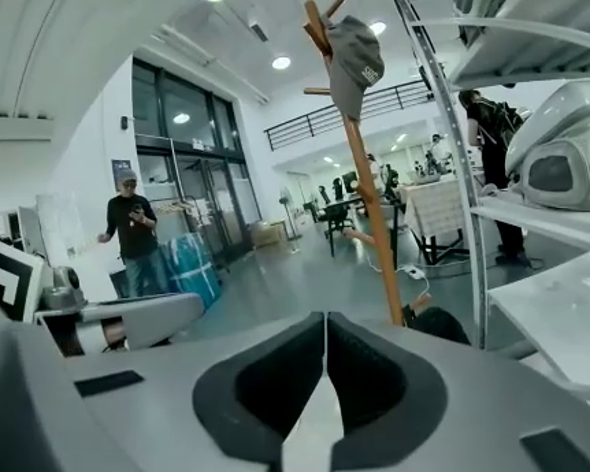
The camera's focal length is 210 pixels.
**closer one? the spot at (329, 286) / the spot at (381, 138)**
The spot at (329, 286)

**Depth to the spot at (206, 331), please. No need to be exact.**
1.9m

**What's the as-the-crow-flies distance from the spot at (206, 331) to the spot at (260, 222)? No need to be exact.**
3.8m

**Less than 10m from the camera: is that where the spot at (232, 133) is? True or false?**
True

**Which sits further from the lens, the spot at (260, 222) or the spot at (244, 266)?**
The spot at (260, 222)

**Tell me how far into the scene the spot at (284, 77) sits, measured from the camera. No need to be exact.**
5.2m

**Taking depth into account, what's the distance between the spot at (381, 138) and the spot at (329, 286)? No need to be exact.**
4.7m

